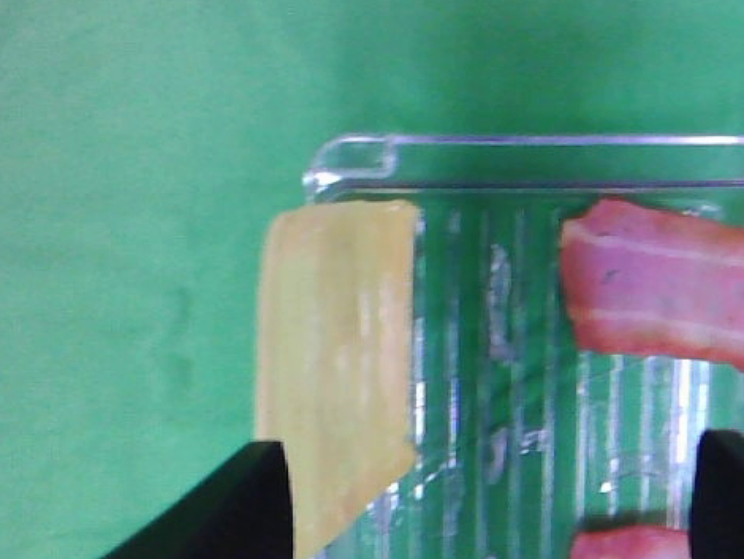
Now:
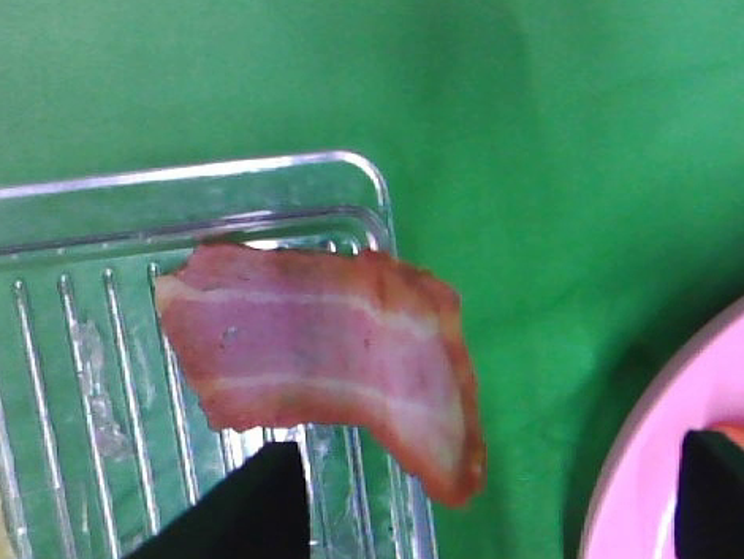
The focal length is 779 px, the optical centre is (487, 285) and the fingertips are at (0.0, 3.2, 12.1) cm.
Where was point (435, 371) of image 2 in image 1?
out of view
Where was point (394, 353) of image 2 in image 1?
out of view
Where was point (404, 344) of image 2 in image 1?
out of view
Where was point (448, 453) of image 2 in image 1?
out of view
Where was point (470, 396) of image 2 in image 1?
out of view
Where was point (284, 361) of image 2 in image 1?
[646, 303]
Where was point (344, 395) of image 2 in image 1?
[703, 336]
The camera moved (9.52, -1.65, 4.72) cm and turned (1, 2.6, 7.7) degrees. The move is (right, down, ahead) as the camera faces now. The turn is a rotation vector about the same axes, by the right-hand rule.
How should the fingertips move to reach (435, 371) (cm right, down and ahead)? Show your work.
In image 1: out of view, so can't triangulate
Estimated depth ~ 13.3 cm
Right of the camera = (x - centre x) * depth / focal length = (435 - 487) * 13.3 / 779 = -0.9 cm
Down from the camera = (y - centre y) * depth / focal length = (371 - 285) * 13.3 / 779 = 1.5 cm
Offset = (right, down, depth) - fingertips = (-0.9, 1.5, 13.3) - (0.0, 3.2, 12.1) = (-0.9, -1.7, 1.2) cm
If I closed now, would that point be between the fingertips? no
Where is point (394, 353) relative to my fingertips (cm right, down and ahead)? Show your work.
In image 1: out of view, so can't triangulate
Estimated depth ~ 15.6 cm
Right of the camera = (x - centre x) * depth / focal length = (394 - 487) * 15.6 / 779 = -1.9 cm
Down from the camera = (y - centre y) * depth / focal length = (353 - 285) * 15.6 / 779 = 1.4 cm
Offset = (right, down, depth) - fingertips = (-1.9, 1.4, 15.6) - (0.0, 3.2, 12.1) = (-1.9, -1.8, 3.5) cm
If I closed now, would that point be between the fingertips? no
